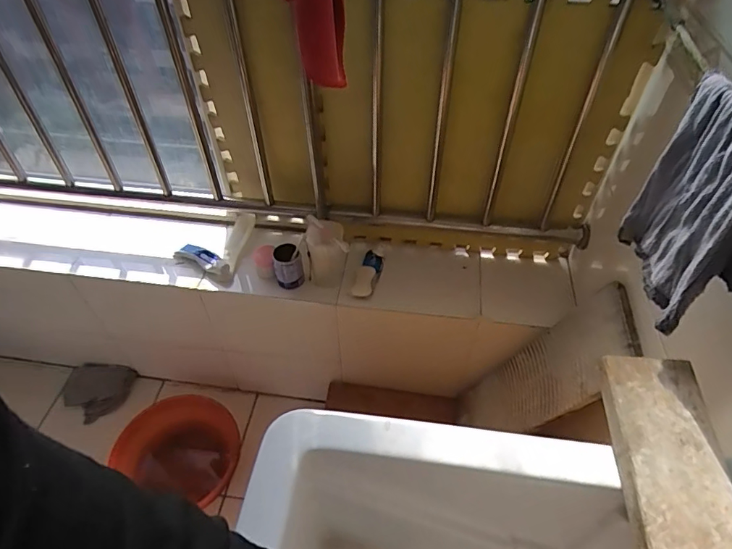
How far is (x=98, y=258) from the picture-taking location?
1.228 m

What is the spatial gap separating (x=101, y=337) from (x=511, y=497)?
3.852ft

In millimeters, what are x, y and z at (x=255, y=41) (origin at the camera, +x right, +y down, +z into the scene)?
(-220, -461, 935)

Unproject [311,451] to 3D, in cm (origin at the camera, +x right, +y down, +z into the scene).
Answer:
(-6.0, 19.3, 51.5)

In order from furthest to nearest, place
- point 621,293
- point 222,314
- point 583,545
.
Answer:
point 222,314 > point 621,293 > point 583,545

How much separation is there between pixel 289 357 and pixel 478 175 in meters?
0.681

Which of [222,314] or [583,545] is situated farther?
[222,314]

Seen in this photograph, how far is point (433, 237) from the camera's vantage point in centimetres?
116.5

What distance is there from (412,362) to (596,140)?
2.209 ft

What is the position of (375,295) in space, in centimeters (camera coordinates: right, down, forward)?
(2.2, 4.9, 110.8)

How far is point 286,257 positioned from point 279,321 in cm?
19.0

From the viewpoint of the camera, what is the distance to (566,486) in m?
0.498

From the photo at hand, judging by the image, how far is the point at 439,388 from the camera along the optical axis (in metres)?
1.287

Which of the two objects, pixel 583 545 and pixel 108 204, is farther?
pixel 108 204

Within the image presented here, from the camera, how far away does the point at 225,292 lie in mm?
1122

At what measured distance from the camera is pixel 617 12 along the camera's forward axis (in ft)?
2.331

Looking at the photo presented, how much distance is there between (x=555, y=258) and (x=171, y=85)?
144.3 cm

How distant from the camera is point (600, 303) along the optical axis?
841 mm

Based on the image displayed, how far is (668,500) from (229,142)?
3.184ft

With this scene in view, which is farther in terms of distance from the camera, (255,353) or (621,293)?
(255,353)

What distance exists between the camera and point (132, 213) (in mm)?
1249

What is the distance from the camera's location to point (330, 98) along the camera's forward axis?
912 millimetres

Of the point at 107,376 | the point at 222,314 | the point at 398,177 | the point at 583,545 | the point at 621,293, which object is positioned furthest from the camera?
the point at 107,376
